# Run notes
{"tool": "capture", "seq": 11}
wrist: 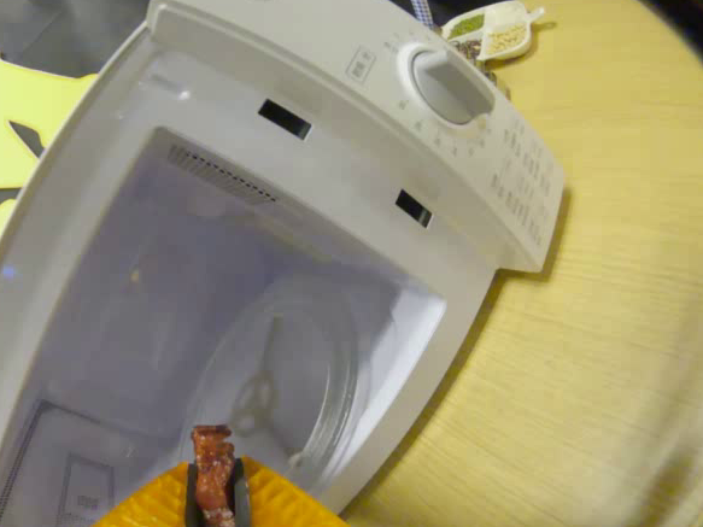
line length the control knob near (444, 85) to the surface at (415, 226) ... 3.1 inches
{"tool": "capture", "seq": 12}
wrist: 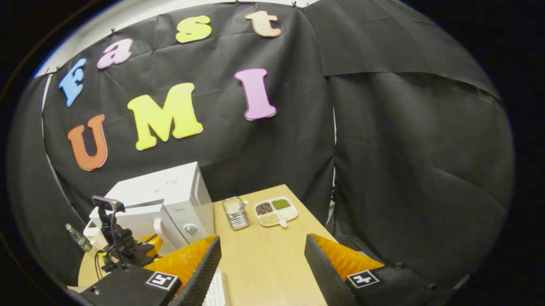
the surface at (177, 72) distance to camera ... 25.8 inches
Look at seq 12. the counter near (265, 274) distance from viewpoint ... 13.9 inches
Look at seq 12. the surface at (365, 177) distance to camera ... 31.3 inches
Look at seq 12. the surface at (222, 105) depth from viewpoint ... 30.1 inches
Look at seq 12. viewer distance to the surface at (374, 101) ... 24.7 inches
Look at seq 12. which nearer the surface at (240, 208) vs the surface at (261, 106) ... the surface at (240, 208)
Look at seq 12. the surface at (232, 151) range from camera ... 32.5 inches
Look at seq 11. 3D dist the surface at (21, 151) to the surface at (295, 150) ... 19.8 inches
